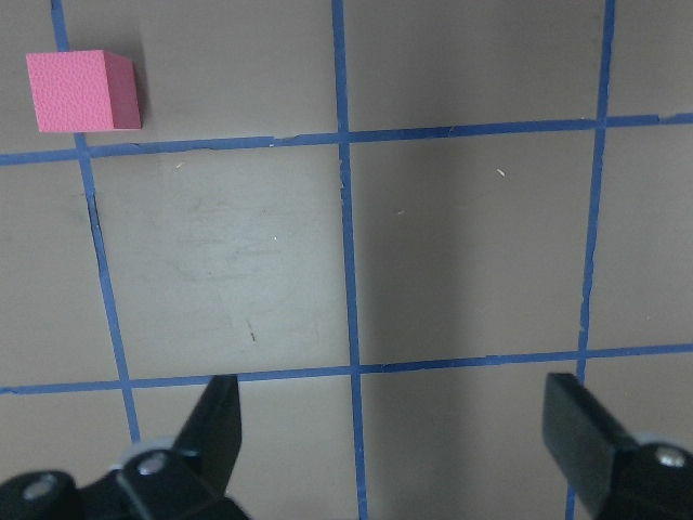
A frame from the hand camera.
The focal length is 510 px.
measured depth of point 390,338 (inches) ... 21
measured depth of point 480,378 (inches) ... 21
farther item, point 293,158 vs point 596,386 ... point 596,386
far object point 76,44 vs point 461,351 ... point 461,351
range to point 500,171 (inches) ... 19
